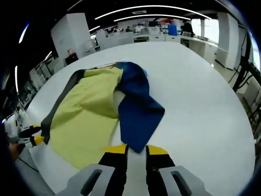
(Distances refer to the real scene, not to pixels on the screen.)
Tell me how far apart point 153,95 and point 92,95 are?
0.172 m

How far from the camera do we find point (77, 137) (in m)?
0.147

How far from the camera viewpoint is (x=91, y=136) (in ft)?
0.481

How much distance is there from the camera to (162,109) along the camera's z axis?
0.155 meters

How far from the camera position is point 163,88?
0.665 ft

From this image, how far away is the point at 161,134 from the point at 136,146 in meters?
0.046

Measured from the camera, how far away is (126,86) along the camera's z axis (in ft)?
0.702

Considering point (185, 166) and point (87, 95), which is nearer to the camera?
point (185, 166)

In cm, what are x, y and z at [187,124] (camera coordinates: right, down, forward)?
(9.3, 3.5, 13.1)

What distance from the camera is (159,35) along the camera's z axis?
158.6cm

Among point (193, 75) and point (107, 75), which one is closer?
point (193, 75)

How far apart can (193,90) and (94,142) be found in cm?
24.9

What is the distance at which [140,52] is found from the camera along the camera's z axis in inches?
17.75

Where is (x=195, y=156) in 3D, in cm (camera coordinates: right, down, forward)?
(9.4, 7.9, 9.1)

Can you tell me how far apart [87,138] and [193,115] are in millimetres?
213

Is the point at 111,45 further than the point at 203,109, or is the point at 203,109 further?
the point at 111,45

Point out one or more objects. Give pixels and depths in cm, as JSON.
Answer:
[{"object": "blue sleeve", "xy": [138, 117], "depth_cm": 15.7}]

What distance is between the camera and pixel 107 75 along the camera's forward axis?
0.298 m
